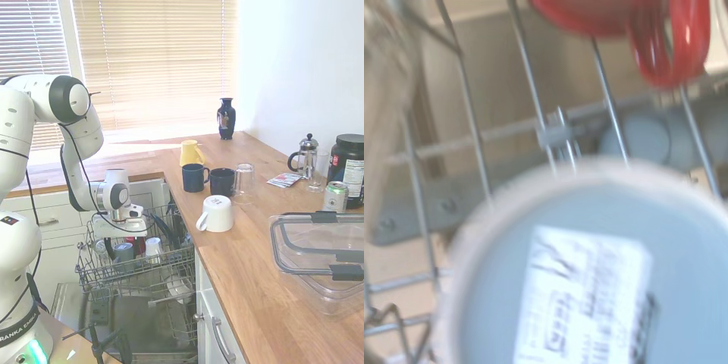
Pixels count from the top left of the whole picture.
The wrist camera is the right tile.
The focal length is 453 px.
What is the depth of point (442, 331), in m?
0.107
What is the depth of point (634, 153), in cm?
21.5
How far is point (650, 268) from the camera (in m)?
0.110
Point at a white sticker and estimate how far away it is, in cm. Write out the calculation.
Position in the image: (582, 298)
Edge pixels: (523, 294), (648, 311)
Size in pixels = sqrt((648 - 523)^2 + (311 - 294)^2) = 126 px
True size: about 3.0 cm
Depth = focal length * true size / size in pixels = 453 * 3.0 / 126 = 10.8 cm
